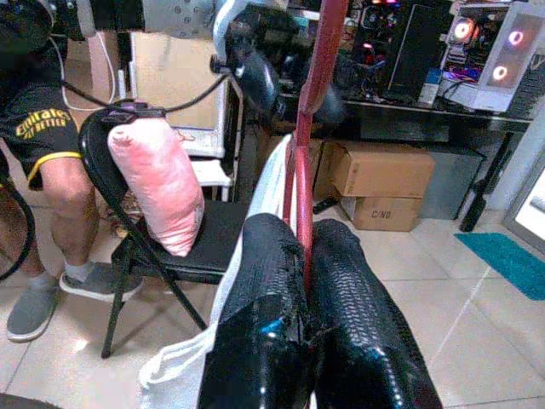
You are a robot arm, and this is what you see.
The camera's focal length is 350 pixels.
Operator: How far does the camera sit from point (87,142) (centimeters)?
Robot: 74.8cm
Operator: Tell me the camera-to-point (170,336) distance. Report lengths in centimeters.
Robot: 107.7cm
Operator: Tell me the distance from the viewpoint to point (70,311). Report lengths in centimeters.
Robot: 112.1cm
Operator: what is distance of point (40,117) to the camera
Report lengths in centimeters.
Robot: 80.0cm
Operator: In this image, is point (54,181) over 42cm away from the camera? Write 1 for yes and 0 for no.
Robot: 1
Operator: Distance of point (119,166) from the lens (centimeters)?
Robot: 78.7cm
